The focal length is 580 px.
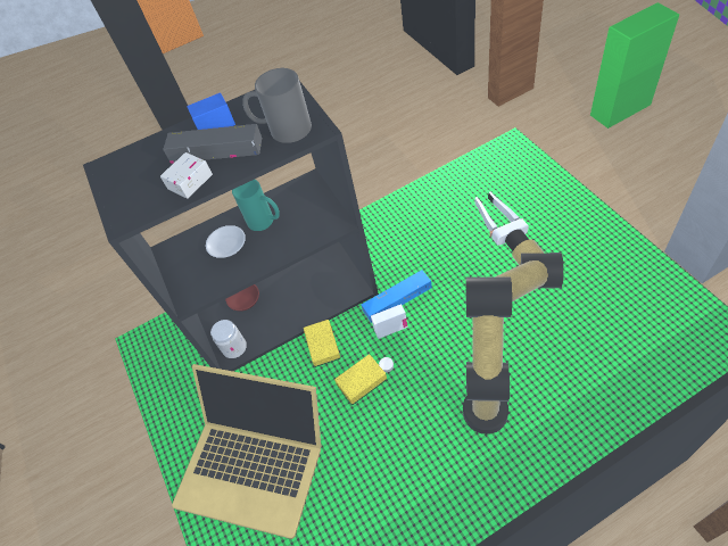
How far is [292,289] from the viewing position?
1.658 m

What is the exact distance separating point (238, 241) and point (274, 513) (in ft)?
2.068

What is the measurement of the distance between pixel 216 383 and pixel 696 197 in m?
1.865

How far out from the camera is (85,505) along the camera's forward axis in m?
2.221

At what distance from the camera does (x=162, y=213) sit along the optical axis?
1.090 metres

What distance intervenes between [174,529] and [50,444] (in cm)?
68.8

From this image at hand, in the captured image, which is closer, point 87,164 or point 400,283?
point 87,164

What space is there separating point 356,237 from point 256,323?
394mm

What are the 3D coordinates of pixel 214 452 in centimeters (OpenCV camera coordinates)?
(-36.2, 43.4, 141.4)

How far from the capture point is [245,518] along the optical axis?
1315 mm

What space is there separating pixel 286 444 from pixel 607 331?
846mm

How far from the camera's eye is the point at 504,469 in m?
1.304

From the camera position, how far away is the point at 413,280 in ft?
5.212

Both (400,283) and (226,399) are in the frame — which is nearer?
(226,399)

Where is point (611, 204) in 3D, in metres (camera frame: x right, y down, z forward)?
(1.144, -0.318, 2.674)

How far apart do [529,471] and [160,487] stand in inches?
59.58

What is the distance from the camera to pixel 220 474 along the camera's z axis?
1.380 metres

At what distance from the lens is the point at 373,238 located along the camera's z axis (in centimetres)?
173.9

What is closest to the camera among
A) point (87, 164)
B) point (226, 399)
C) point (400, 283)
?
point (87, 164)

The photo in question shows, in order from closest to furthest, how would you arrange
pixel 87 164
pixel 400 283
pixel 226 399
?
pixel 87 164 < pixel 226 399 < pixel 400 283

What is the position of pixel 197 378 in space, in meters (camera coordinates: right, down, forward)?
(-0.393, 0.249, 1.381)

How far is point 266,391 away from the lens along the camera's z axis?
133.5 centimetres
